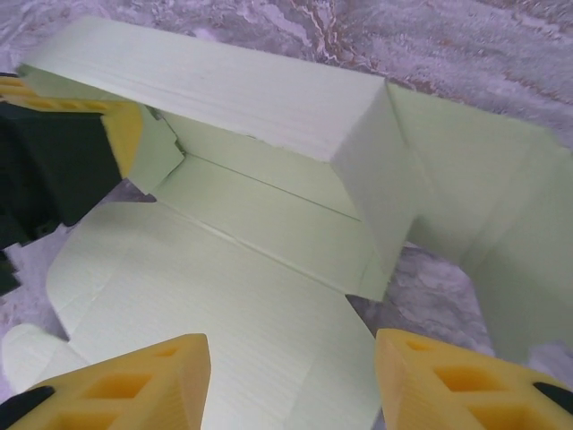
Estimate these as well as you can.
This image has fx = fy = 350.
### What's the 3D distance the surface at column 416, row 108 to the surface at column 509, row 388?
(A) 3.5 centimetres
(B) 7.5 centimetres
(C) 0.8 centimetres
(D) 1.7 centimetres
(B) 7.5 centimetres

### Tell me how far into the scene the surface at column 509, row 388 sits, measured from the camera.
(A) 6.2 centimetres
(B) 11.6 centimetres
(A) 6.2 centimetres

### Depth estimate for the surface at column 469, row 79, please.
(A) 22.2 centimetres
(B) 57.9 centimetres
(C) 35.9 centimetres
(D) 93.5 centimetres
(A) 22.2 centimetres

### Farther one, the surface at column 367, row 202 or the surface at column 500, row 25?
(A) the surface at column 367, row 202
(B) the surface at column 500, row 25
(B) the surface at column 500, row 25

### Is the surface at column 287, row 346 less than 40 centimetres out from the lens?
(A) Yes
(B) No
(A) Yes

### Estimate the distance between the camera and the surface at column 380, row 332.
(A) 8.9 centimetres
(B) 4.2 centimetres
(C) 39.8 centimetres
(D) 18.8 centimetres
(A) 8.9 centimetres

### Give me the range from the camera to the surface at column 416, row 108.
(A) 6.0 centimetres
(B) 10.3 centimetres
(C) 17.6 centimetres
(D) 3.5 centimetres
(B) 10.3 centimetres

